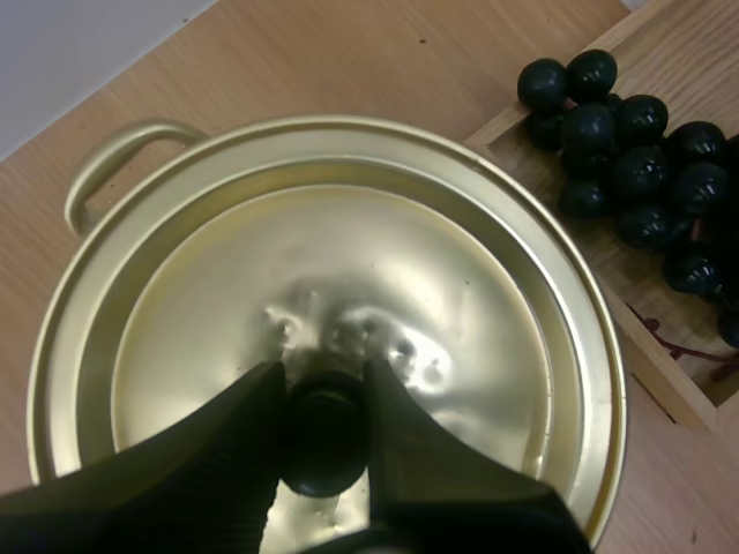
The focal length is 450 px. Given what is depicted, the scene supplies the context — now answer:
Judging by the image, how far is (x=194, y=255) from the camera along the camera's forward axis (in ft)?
0.479

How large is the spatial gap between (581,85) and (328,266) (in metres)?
0.134

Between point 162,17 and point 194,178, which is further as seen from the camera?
point 162,17

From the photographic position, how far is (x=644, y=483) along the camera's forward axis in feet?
0.665

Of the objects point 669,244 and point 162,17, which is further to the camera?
point 162,17

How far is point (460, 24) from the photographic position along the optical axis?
0.765 feet

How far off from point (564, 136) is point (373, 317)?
0.111 m

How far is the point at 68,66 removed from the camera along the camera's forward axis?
229 mm

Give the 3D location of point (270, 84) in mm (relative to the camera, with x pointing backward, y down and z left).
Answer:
(-231, -99, 55)

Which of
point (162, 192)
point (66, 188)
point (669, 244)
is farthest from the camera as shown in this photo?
point (66, 188)

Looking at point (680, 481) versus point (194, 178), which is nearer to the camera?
point (194, 178)

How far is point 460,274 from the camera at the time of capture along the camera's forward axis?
0.143m

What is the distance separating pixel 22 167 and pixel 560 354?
10.56 inches

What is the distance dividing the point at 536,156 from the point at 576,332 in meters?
0.108

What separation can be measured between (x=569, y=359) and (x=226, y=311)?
11.0 cm

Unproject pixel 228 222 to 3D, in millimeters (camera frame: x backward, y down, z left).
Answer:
(-146, -17, 49)

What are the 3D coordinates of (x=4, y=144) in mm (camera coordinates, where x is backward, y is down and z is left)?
(-228, -67, 192)

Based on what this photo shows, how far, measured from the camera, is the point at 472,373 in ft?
0.465

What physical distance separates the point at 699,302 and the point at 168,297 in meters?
0.223

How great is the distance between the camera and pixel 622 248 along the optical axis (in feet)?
0.681

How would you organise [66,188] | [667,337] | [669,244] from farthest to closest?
[66,188]
[667,337]
[669,244]

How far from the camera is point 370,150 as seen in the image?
14.2 centimetres

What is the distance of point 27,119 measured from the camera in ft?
0.747
